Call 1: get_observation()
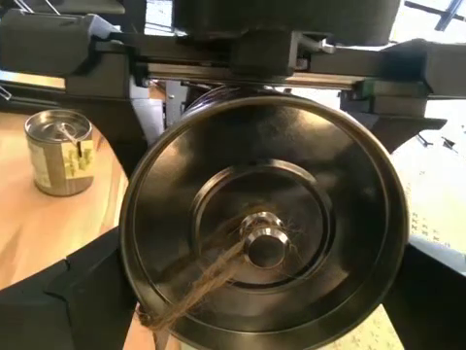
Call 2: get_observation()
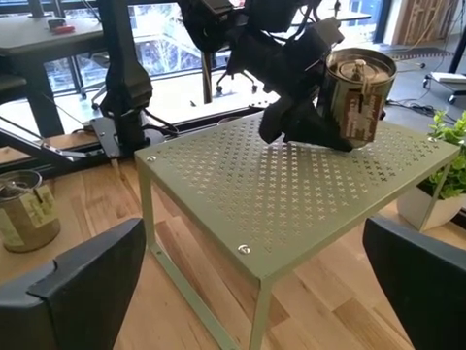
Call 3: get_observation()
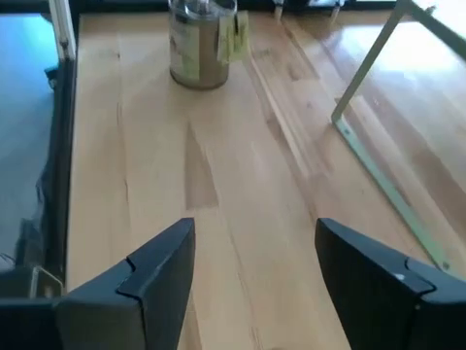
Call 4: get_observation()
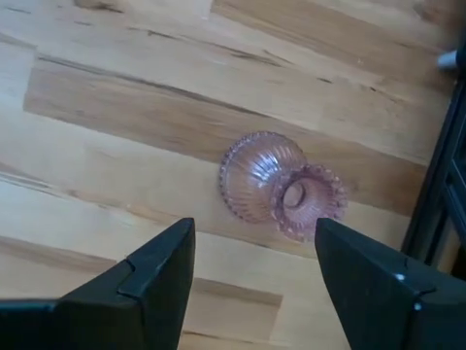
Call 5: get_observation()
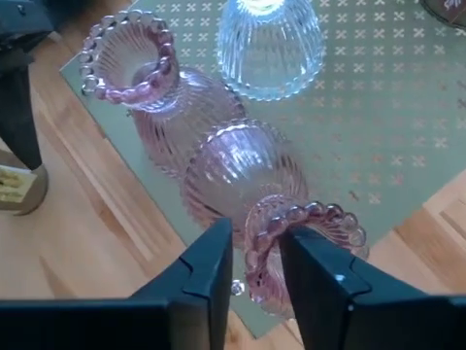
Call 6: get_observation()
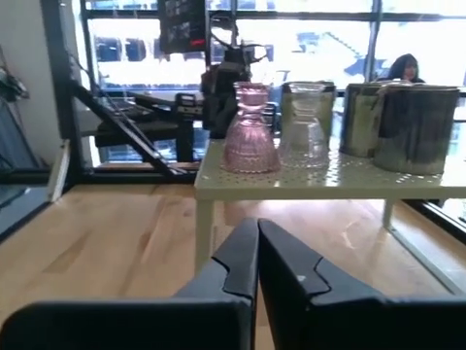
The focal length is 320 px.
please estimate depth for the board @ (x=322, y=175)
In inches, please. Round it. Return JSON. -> {"value_in": 13}
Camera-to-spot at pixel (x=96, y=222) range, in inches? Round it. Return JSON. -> {"value_in": 22}
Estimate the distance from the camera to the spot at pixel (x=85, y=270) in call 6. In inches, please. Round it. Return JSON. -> {"value_in": 17}
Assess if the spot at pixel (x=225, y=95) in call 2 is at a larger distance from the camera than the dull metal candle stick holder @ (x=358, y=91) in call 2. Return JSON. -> {"value": true}
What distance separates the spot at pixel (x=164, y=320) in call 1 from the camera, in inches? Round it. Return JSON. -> {"value_in": 3}
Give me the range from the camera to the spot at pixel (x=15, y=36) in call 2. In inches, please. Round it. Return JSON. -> {"value_in": 39}
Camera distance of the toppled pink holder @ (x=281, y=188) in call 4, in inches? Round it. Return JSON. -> {"value_in": 7}
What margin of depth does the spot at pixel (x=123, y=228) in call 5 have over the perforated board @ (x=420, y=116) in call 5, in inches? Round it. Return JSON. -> {"value_in": 7}
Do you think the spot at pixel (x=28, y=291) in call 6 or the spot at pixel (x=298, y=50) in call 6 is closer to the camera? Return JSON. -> {"value": "spot at pixel (x=28, y=291) in call 6"}
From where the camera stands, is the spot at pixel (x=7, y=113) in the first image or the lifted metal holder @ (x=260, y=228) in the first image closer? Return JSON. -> {"value": "lifted metal holder @ (x=260, y=228) in the first image"}
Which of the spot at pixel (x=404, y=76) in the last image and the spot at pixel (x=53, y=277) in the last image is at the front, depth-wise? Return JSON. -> {"value": "spot at pixel (x=53, y=277) in the last image"}
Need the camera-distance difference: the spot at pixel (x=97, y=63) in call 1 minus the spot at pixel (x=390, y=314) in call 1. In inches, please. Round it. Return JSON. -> {"value_in": 1}
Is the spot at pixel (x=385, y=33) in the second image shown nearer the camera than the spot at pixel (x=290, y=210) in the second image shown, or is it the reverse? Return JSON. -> {"value": "spot at pixel (x=290, y=210) in the second image shown"}
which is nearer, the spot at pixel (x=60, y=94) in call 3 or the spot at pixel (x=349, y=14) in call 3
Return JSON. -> {"value": "spot at pixel (x=60, y=94) in call 3"}
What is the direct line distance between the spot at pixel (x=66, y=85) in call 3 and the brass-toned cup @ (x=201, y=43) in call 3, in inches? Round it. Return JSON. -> {"value_in": 7}
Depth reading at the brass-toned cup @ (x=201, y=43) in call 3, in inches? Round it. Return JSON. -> {"value_in": 14}
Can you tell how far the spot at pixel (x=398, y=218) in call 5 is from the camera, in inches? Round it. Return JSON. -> {"value_in": 7}
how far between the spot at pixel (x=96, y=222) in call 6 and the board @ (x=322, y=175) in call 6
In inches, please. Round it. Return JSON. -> {"value_in": 16}
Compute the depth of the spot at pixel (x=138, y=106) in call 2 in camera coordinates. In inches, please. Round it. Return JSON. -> {"value_in": 24}
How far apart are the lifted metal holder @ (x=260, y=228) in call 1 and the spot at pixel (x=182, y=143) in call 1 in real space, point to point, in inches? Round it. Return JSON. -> {"value_in": 1}
